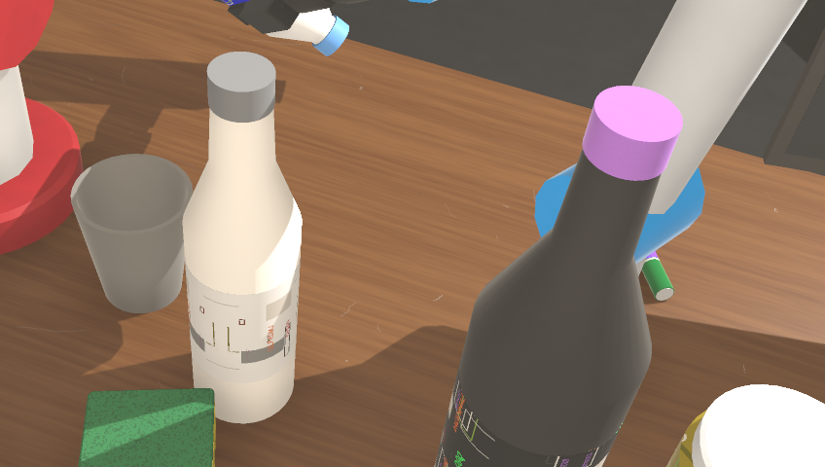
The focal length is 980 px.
How far does the surface at (335,79) lie from the point of view of this shot?

Looks like 82.1 centimeters.

What's the distance to the surface at (805,179) from the camera position?

That's 80.0 centimeters.

How far away does the surface at (114,240) sit from the point where this was shot?

The depth is 56.4 centimeters.

Which of the two, the battery seen at (657,277) or the bottle seen at (242,249), is further from the camera?

The battery is further.

What's the camera depth reading for the surface at (149,311)?

About 62.5 centimeters.

What's the range from the camera to the cup seen at (134,204)?

About 62.6 centimeters from the camera.

Compute the depth of the surface at (225,409) in camera coordinates.

56.7 centimeters or so.

distance camera the surface at (795,161)

61.2 centimeters.

